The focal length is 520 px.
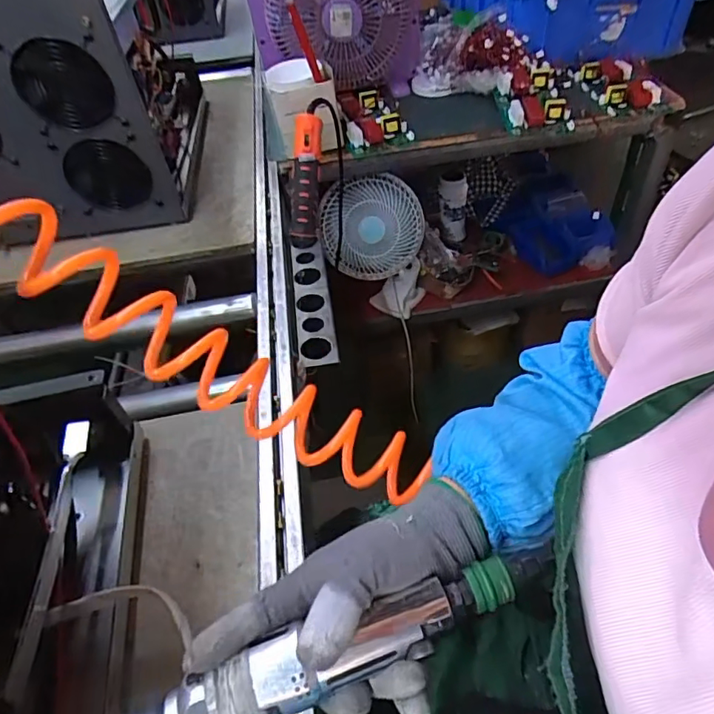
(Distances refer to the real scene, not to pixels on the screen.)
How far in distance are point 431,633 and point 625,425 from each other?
5.98 inches

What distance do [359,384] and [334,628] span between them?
3.418 feet

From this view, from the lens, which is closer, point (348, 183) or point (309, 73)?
point (309, 73)

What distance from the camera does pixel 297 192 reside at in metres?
0.779

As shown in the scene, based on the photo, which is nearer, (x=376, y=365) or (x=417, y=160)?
(x=417, y=160)

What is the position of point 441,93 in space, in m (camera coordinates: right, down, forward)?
(0.163, -0.506, 0.965)

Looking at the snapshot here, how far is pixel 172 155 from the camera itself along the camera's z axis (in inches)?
33.66

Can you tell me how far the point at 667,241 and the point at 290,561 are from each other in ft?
1.296

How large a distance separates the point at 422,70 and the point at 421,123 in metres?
0.181

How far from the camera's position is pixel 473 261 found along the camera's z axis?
1209mm

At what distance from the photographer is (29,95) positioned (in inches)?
26.22

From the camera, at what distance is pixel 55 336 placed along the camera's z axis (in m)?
0.736

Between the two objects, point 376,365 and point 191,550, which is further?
point 376,365

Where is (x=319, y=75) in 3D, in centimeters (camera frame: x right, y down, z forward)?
(-5.7, -44.0, 80.1)

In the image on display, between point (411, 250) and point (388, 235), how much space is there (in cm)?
7.0

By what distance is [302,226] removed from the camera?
80.0 centimetres

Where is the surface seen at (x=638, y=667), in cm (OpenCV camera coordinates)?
(12.1, 13.3, 21.6)

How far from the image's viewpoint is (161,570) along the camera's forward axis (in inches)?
19.03

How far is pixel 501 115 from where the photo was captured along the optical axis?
901mm

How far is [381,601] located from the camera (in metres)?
0.287

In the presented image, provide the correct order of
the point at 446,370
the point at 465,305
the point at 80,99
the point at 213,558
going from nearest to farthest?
the point at 213,558 → the point at 80,99 → the point at 465,305 → the point at 446,370

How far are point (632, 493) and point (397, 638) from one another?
5.70 inches

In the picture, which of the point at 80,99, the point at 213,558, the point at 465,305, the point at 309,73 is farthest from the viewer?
the point at 465,305
